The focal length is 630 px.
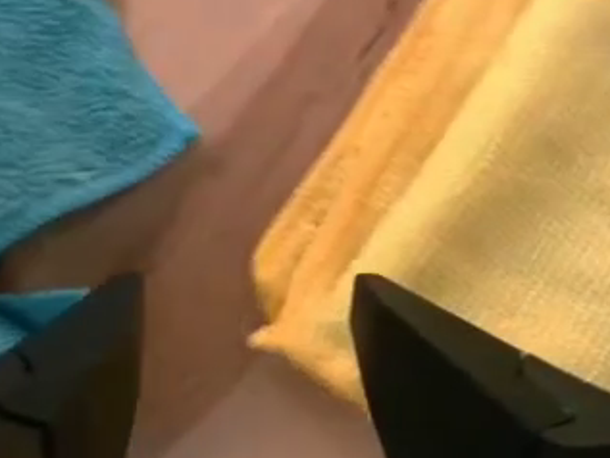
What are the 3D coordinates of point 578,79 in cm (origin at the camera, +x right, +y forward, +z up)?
(5.5, 13.7, 3.1)

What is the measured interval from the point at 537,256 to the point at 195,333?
0.08m

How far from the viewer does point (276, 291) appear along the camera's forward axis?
14.4cm

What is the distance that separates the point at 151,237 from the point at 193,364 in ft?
0.11

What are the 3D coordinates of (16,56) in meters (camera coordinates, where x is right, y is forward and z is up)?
(-0.070, 0.142, 0.042)

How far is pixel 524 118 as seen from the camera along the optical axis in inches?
5.30

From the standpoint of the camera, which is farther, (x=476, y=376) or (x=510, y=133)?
(x=510, y=133)

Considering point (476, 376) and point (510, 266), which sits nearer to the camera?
point (476, 376)

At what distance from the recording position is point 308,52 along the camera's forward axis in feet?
0.53

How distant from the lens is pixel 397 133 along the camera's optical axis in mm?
138

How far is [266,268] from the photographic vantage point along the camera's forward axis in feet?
0.48

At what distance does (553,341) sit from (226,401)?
7.5 cm

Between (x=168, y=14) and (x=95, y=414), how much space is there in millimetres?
118

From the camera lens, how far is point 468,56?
0.14 meters

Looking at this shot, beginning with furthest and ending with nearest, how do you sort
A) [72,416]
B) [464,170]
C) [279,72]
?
[279,72], [464,170], [72,416]

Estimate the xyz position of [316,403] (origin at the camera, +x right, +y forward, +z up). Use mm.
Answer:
(2, 158, -43)

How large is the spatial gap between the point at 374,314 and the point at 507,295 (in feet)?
0.17

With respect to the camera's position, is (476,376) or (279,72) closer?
(476,376)

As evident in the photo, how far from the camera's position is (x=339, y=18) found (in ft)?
0.53

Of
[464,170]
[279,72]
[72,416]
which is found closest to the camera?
[72,416]

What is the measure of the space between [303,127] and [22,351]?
0.341 feet

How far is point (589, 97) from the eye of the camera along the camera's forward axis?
13.8 centimetres

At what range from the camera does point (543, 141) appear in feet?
0.45
